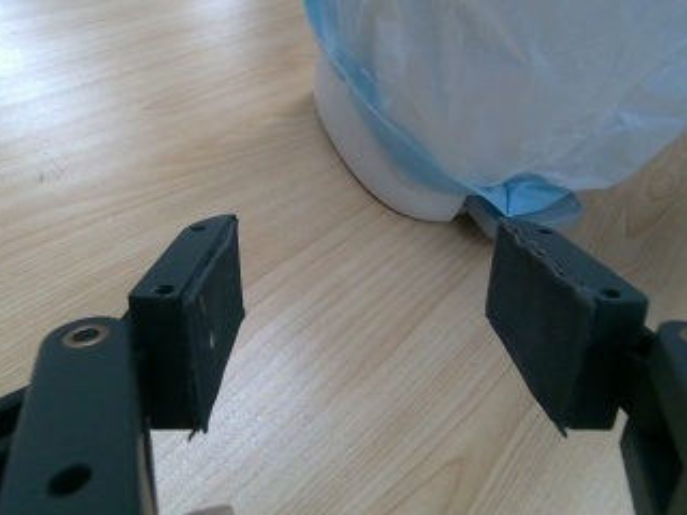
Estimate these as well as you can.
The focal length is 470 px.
> Is the pale plastic bag at pixel <546, 74> out past 9 cm from the camera?
Yes
> How far apart are the spot at <333, 481> and the pale plastic bag at pixel <546, 74> in real space, point to point?
18.0 cm
> How far off is the spot at <258, 192> from whoever took this picture?
28.7 cm
> depth from camera for the spot at <415, 428>
21.2 cm
> Which is further off, the spot at <166, 243> or the spot at <333, 481>?
The spot at <166, 243>
